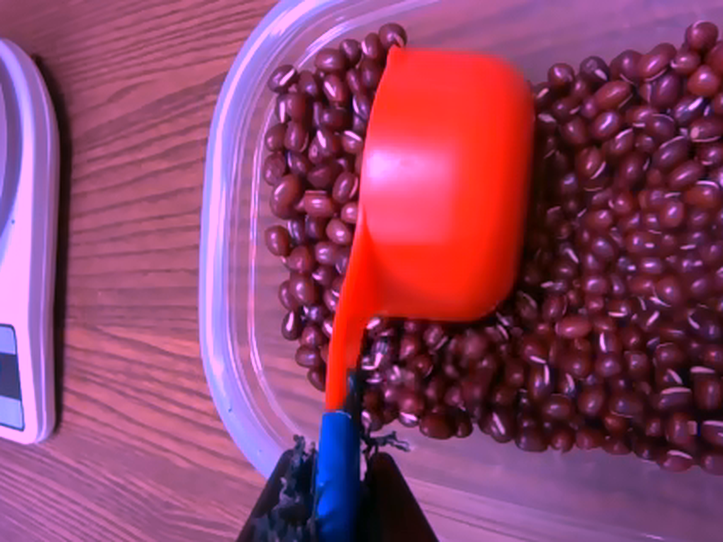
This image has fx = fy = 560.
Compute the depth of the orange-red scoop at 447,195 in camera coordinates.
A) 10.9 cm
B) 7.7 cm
A) 10.9 cm
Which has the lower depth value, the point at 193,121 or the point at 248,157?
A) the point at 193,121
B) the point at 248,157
B) the point at 248,157
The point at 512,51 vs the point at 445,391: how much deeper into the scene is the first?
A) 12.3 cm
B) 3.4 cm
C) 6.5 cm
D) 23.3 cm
B) 3.4 cm
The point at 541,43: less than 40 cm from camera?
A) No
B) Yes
B) Yes
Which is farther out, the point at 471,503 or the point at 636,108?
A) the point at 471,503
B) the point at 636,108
A) the point at 471,503
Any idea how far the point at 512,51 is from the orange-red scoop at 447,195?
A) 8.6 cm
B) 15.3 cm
A) 8.6 cm
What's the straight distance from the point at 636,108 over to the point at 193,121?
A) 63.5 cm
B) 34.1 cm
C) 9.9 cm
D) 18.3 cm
D) 18.3 cm
